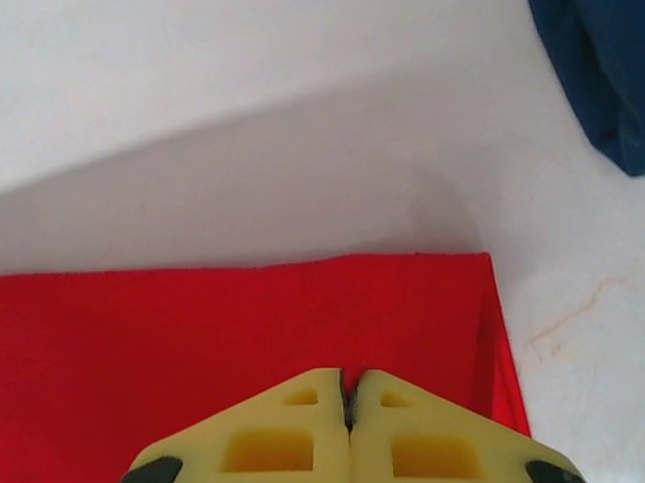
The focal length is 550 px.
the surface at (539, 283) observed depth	7 in
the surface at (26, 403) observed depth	8 in
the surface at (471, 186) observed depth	7 in
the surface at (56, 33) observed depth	8 in
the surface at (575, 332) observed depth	7 in
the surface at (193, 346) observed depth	7 in
